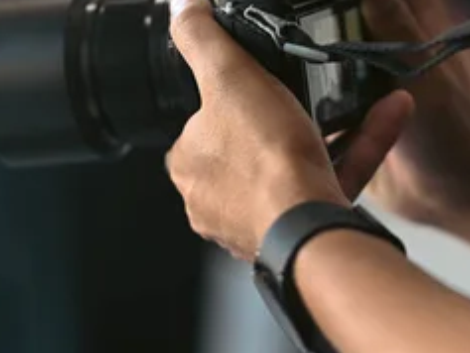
Q: The wristwatch seen at x=286, y=256 and the camera seen at x=131, y=60: distance?
A. 104 cm
B. 49 cm
C. 11 cm
D. 23 cm
A: D
Q: what is distance between point x=213, y=84 and the camera lens seen at x=78, y=70
A. 4 cm
B. 15 cm
C. 8 cm
D. 2 cm
A: B
Q: What's the distance from my viewpoint to the camera seen at x=131, y=60?
A. 104 cm
B. 188 cm
A: A
Q: Length of the straight line joining point x=171, y=233 and point x=30, y=0?
A. 37 cm
B. 18 cm
A: A
Q: camera-to-camera lens seen at x=78, y=70 minus camera-to-wristwatch seen at x=286, y=256?
A. 5 cm
B. 47 cm
C. 22 cm
D. 10 cm
A: C
